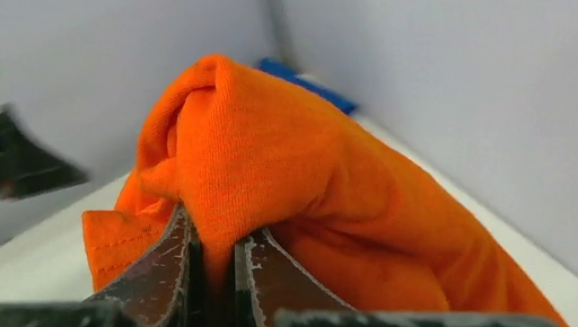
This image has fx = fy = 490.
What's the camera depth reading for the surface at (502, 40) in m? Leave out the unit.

0.521

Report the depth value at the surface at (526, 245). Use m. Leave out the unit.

0.661

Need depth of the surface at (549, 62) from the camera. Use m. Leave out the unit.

0.489

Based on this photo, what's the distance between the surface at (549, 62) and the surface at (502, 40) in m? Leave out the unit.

0.053

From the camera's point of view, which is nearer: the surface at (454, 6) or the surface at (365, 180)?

surface at (365, 180)

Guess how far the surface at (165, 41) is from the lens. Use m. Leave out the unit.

0.855

